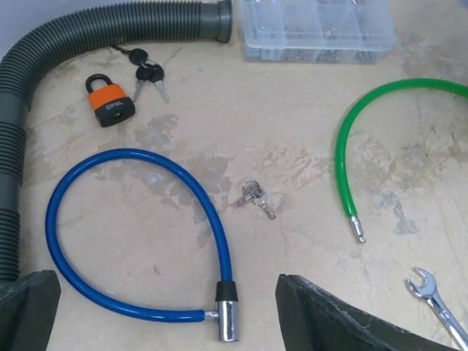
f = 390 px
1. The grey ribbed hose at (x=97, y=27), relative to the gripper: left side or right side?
Going by the photo, left.
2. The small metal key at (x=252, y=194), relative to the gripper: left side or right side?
Going by the photo, right.
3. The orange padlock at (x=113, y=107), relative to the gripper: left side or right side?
Going by the photo, left.
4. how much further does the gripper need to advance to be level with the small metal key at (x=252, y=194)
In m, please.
Around 0.241 meters to go.
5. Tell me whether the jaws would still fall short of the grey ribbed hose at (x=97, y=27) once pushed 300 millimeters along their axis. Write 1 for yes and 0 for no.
1
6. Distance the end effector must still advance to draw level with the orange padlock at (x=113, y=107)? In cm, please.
31.5 centimeters.
